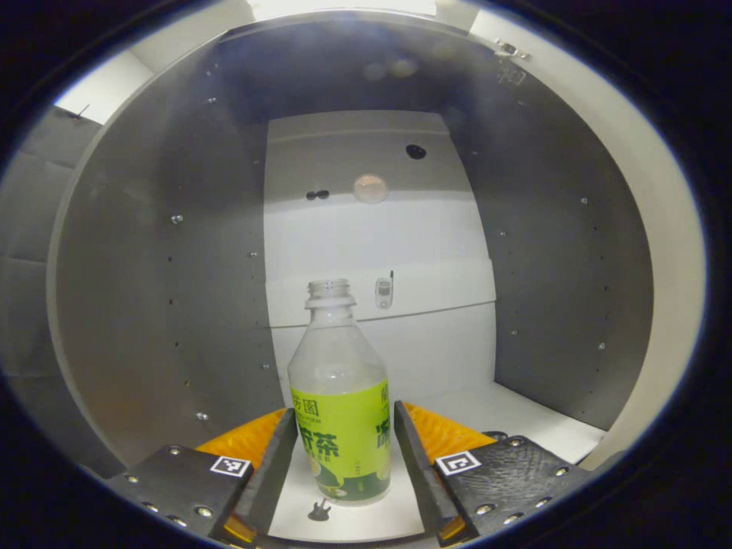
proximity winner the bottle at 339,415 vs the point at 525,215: the bottle at 339,415
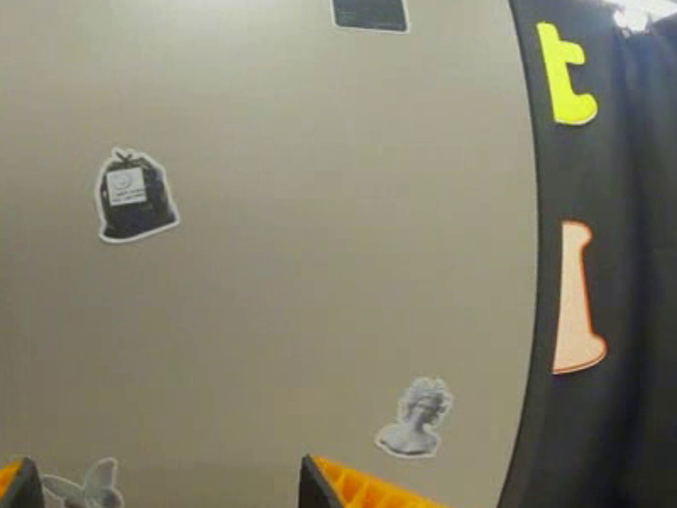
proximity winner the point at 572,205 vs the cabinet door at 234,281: the cabinet door at 234,281
